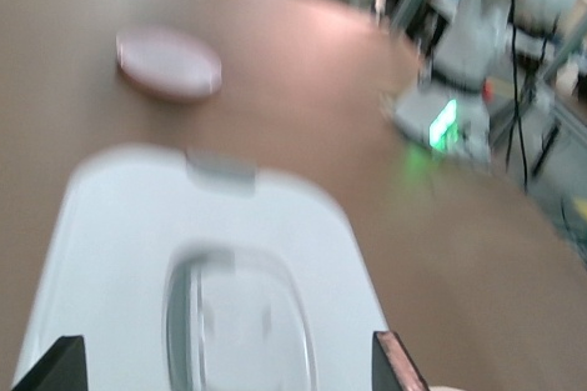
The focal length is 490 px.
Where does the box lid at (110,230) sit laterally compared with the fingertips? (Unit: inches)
Left: 4 in.
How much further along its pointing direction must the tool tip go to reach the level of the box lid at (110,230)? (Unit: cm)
17 cm.
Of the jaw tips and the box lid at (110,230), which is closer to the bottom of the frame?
The jaw tips.
